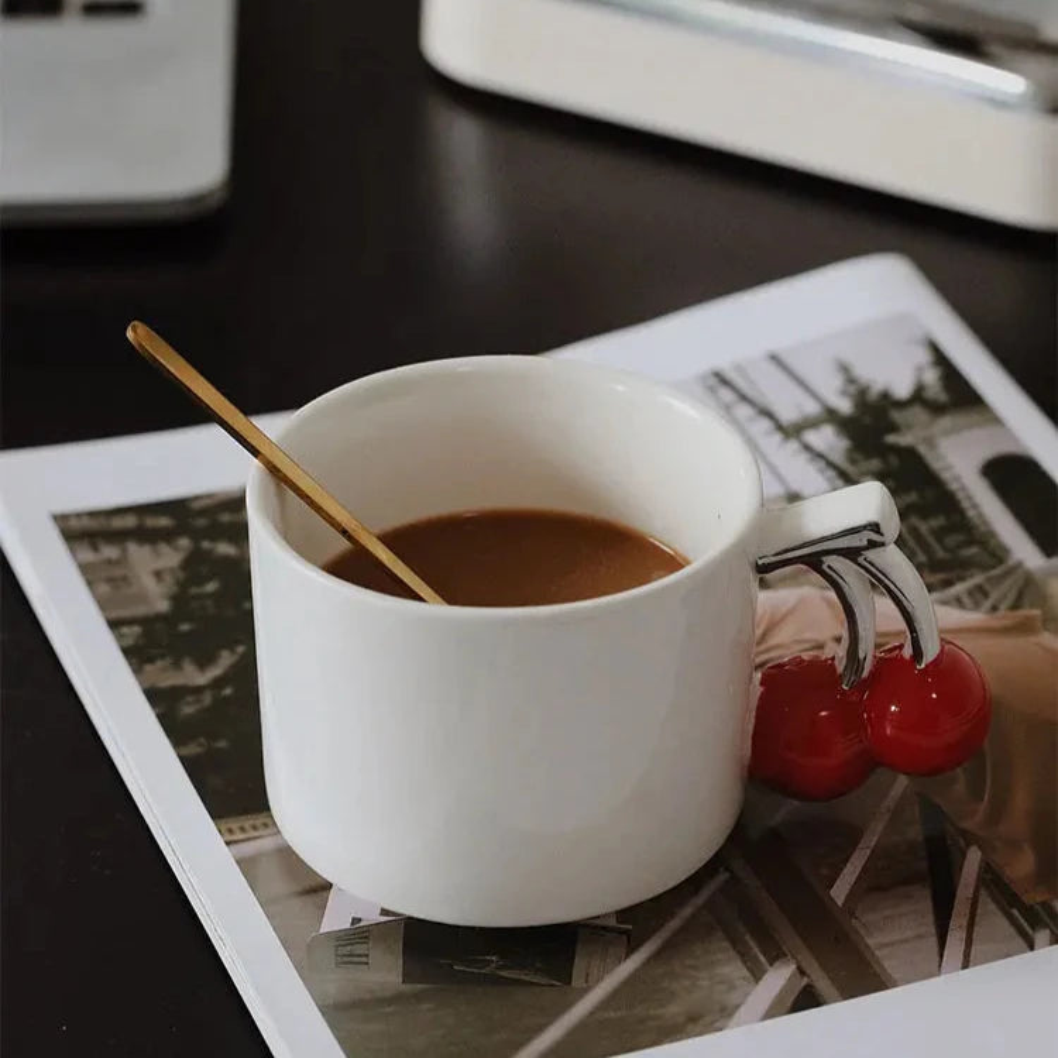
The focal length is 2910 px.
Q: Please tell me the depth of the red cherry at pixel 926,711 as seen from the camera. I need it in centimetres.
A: 49.5cm
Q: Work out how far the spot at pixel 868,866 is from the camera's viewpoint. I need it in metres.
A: 0.503m
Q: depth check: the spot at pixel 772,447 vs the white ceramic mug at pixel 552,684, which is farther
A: the spot at pixel 772,447
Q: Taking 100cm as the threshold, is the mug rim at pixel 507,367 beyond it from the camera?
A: no
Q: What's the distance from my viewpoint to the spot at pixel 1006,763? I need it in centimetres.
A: 52.3cm
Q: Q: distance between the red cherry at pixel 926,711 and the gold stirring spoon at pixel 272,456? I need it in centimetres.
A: 11.9cm
